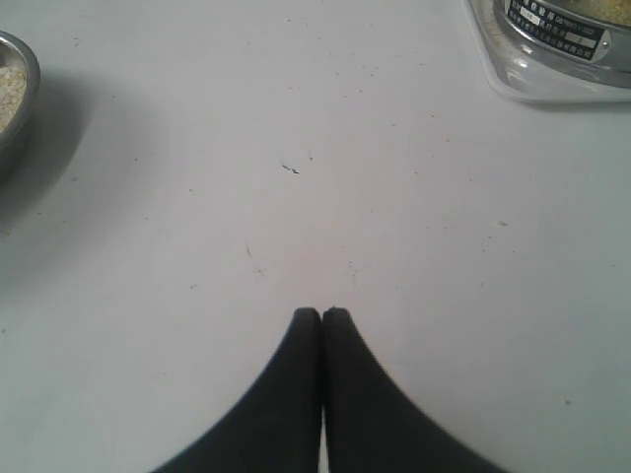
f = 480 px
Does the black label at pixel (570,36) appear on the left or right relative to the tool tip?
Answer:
right
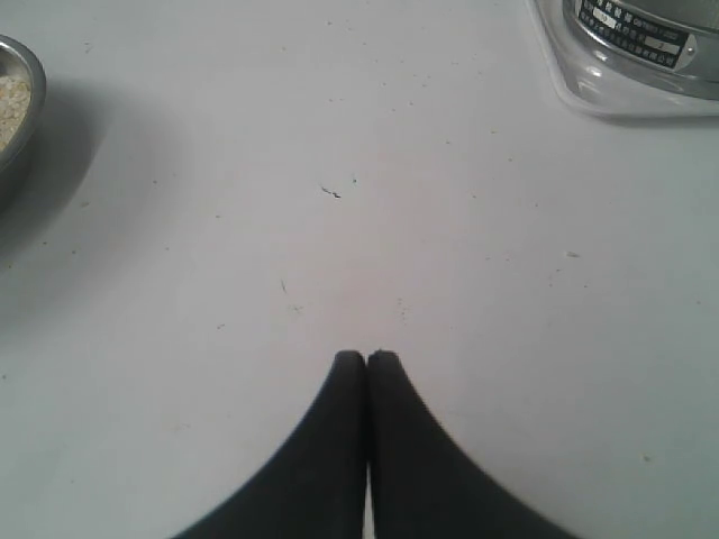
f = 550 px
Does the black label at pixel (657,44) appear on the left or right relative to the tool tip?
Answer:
right
